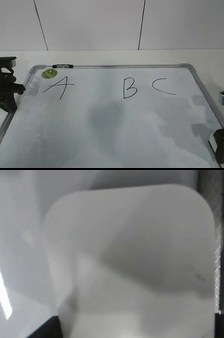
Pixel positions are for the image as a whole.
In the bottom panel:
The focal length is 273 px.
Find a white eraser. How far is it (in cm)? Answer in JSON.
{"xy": [134, 292], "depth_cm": 10.5}
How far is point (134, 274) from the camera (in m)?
0.103
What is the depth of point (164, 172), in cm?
11.6
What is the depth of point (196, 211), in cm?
9.6
